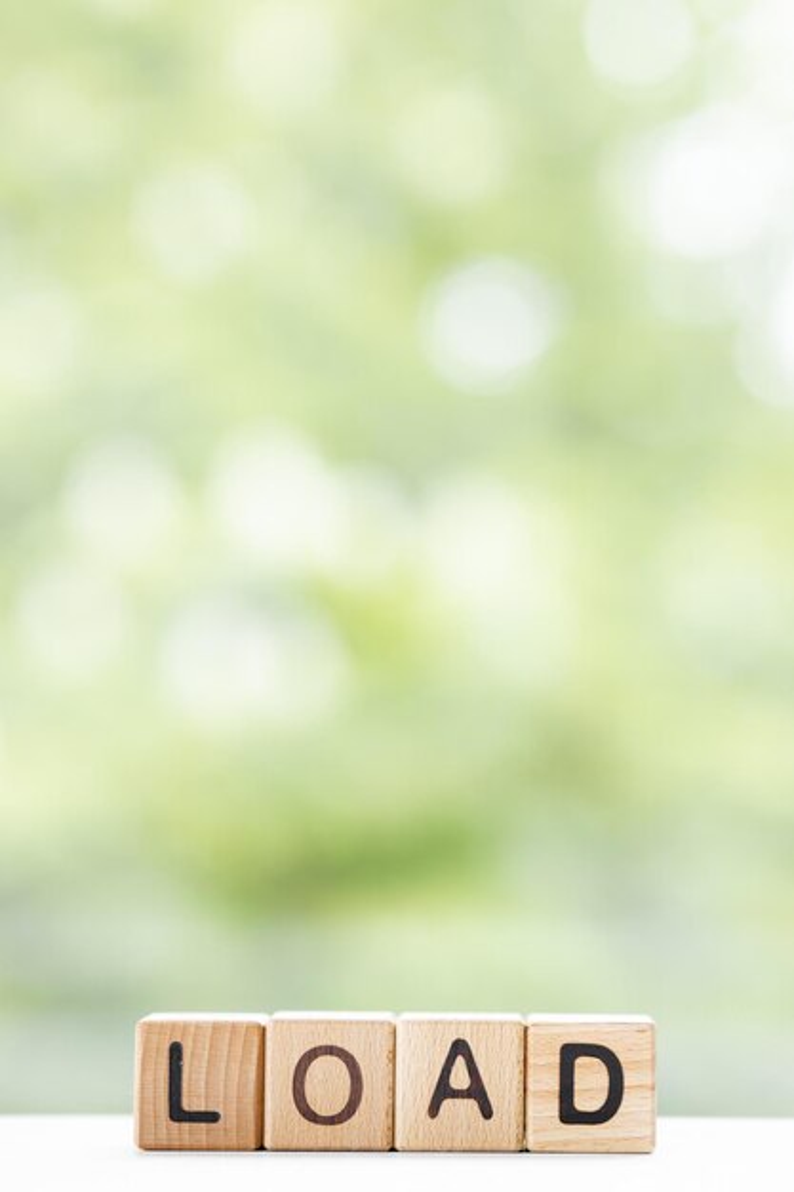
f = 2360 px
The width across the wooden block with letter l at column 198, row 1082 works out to 1 inch.
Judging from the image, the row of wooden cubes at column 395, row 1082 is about 5 inches long.
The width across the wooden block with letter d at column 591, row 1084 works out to 1 inch.
